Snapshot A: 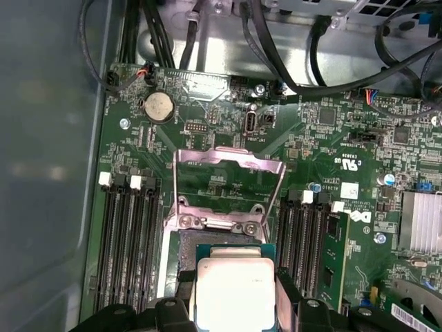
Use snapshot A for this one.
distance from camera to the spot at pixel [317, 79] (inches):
8.2
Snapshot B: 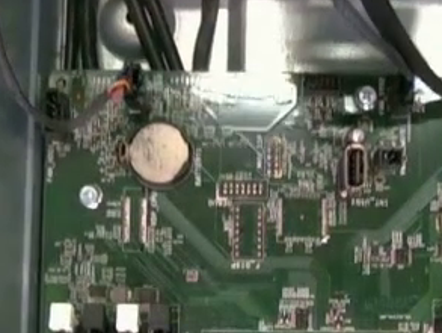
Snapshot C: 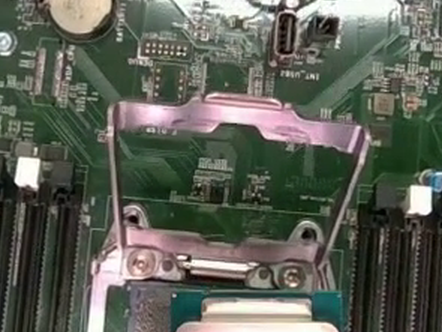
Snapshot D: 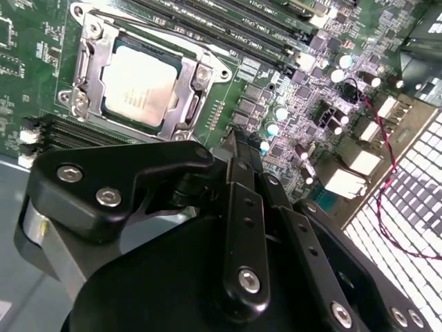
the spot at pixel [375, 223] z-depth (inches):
6.6
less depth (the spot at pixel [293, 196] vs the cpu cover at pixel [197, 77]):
cpu cover at pixel [197, 77]
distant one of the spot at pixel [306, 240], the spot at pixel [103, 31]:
spot at pixel [103, 31]
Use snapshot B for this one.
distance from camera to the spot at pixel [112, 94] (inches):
7.7
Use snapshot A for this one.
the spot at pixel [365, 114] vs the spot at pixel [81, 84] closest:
spot at pixel [81, 84]
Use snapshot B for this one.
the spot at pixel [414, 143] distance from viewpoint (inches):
8.1
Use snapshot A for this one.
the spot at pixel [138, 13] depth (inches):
8.5
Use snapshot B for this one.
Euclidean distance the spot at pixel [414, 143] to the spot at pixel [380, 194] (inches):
0.9
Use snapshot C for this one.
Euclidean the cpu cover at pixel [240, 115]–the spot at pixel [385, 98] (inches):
1.9
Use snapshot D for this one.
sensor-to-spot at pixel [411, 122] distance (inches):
6.5
